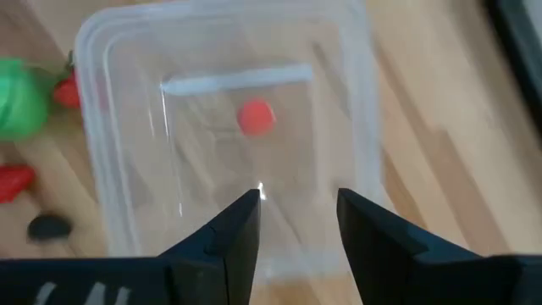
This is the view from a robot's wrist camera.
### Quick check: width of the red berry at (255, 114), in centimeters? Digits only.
2.8

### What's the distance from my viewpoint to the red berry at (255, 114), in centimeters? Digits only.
22.4

